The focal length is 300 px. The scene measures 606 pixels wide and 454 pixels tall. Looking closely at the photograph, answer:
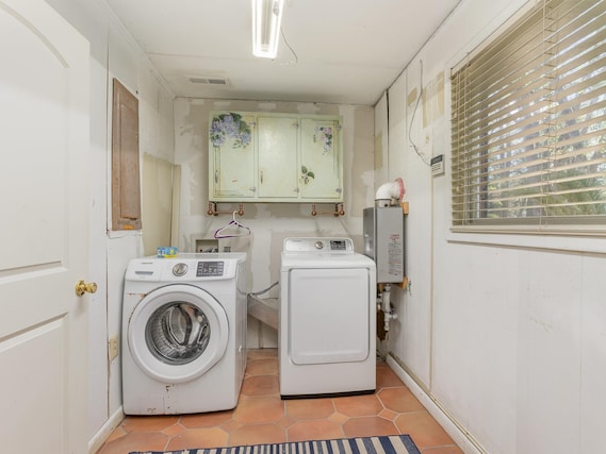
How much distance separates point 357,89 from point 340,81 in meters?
0.24

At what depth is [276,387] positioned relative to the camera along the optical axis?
2.21 meters

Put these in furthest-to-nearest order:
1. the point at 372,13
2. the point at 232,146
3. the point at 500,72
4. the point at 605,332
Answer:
the point at 232,146
the point at 372,13
the point at 500,72
the point at 605,332

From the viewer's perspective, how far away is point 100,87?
5.44ft

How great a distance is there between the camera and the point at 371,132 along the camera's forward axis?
9.88ft

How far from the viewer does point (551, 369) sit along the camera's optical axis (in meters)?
1.05

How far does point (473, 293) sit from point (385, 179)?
57.3 inches

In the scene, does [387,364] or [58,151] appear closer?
[58,151]

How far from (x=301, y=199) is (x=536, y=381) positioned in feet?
6.60

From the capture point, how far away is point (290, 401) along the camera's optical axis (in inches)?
80.0

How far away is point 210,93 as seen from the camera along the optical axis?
9.10ft

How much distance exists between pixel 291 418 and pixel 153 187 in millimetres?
1922

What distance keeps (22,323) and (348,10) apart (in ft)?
6.63

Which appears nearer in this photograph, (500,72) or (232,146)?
(500,72)

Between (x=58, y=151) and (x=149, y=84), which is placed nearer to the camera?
(x=58, y=151)

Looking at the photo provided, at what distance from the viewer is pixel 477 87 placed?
1.46 m

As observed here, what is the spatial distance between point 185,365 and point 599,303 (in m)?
2.01

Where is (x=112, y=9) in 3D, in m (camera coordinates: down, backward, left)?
(-1.22, -1.72, 1.06)

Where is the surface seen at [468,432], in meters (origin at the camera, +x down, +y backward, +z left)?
(1.04, -1.49, -0.84)

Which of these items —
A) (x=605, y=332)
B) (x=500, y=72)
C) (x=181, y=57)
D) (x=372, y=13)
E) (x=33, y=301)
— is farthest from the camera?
(x=181, y=57)

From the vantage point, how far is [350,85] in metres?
2.59

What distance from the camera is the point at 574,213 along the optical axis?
3.30 feet

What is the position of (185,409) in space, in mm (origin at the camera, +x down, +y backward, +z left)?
(1130, -1883, 719)
